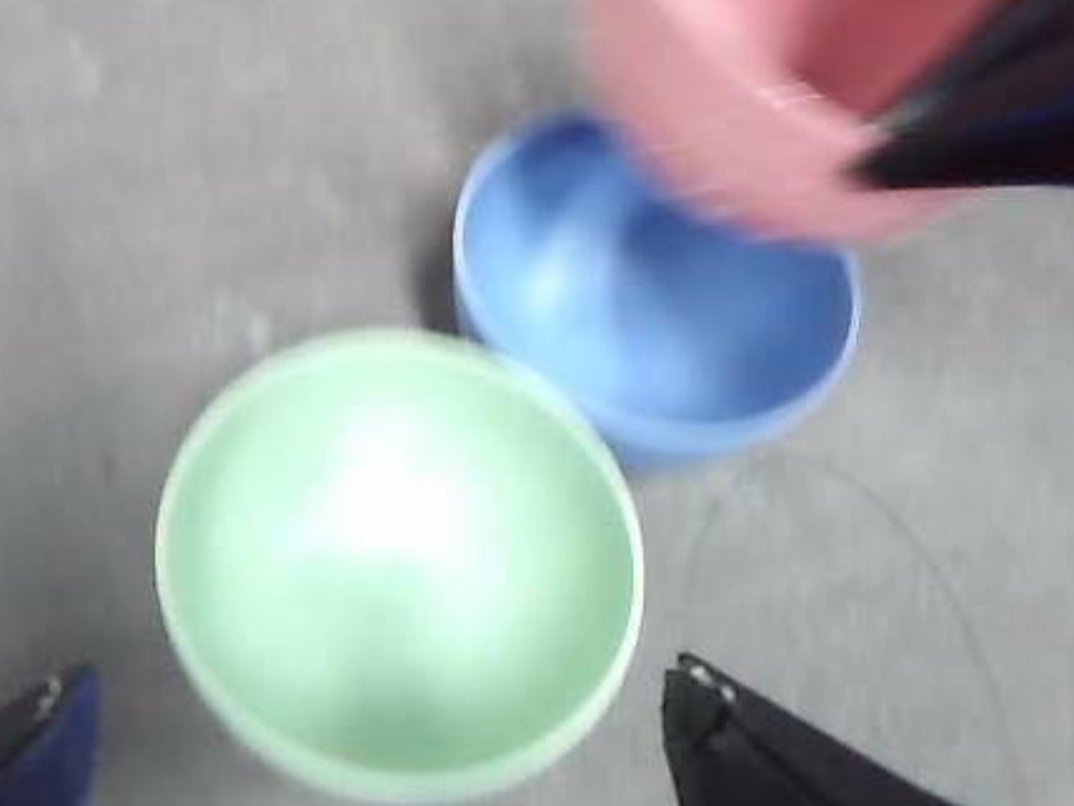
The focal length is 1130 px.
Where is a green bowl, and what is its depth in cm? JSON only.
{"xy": [401, 554], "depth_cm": 41.1}
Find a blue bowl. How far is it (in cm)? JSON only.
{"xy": [692, 334], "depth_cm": 46.1}
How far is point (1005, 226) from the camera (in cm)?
53.5
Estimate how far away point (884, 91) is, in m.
0.383
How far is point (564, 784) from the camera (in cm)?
39.0
